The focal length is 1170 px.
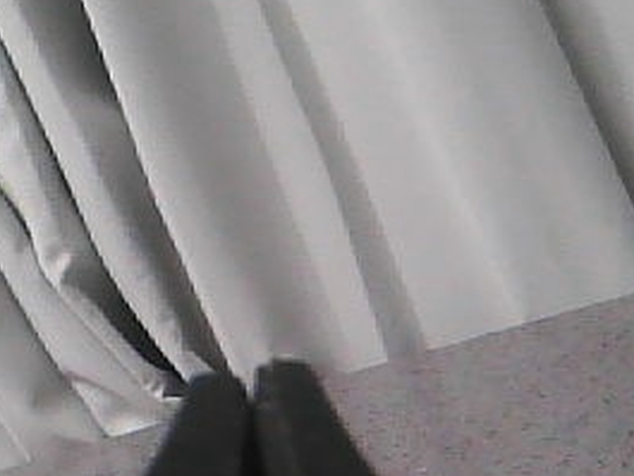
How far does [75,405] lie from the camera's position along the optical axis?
0.860 metres

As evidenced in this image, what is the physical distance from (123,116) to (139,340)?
0.160 m

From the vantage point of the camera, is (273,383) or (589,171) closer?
(273,383)

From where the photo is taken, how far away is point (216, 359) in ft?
2.691

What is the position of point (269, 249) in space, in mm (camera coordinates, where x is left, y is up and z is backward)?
(32, -8, -794)

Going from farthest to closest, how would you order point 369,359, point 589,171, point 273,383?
point 369,359 → point 589,171 → point 273,383

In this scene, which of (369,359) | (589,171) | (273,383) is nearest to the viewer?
(273,383)

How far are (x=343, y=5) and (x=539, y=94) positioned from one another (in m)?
0.135

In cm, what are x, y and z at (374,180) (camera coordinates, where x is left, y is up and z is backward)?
(-3.8, 3.8, -77.8)

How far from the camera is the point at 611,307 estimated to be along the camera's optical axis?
739 millimetres

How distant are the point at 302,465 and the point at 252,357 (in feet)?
2.343

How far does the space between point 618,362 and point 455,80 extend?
0.621ft

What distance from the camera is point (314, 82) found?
770mm

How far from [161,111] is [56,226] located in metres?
0.106

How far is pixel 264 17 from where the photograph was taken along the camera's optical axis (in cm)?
75.9

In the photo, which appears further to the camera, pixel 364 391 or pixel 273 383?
pixel 364 391

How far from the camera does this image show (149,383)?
32.44 inches

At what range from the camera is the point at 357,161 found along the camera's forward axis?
778 millimetres

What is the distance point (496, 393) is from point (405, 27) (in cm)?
22.4

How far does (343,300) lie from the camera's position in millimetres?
803

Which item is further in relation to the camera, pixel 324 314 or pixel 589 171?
pixel 324 314

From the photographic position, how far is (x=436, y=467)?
2.103 feet

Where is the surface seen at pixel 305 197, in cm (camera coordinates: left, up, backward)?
(0.8, 2.7, -78.7)
